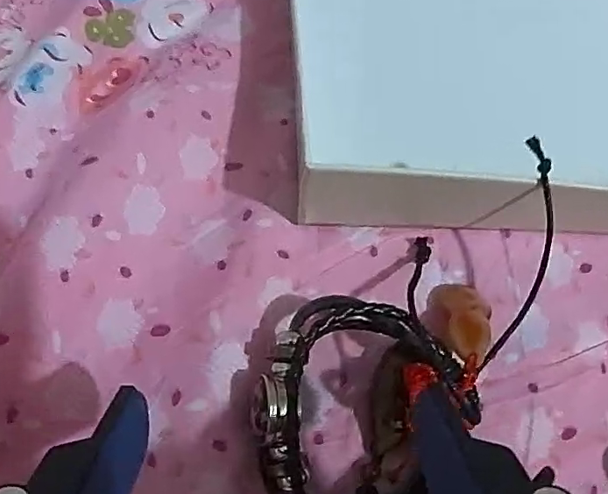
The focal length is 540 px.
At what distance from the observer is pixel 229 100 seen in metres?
0.203

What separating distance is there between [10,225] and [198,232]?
6.7 centimetres

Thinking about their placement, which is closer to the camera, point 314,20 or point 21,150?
point 21,150

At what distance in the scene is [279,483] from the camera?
138 millimetres

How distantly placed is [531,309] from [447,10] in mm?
156

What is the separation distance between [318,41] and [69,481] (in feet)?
0.666

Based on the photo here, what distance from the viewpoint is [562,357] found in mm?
171

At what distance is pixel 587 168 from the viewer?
21.0 centimetres

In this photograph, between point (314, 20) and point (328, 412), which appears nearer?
point (328, 412)

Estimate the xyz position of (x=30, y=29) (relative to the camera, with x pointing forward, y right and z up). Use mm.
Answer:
(211, -124, 101)

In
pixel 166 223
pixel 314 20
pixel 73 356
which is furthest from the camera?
pixel 314 20

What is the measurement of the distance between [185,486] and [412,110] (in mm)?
163

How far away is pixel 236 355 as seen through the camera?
0.160 m

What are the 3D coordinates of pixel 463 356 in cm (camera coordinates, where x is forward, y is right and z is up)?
(15.5, 4.8, -3.2)

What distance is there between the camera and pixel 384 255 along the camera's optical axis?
0.183 meters

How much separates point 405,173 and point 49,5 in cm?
18.8

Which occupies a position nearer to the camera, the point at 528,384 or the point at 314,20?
the point at 528,384

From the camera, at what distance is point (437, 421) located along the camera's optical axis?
0.323ft

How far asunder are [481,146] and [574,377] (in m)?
0.097

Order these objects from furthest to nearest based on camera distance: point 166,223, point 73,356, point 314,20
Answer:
point 314,20 > point 166,223 > point 73,356

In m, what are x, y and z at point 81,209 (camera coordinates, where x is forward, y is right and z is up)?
(0.172, -0.075, 0.013)

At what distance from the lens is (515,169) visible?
0.205 meters

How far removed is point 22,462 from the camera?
13.4 cm
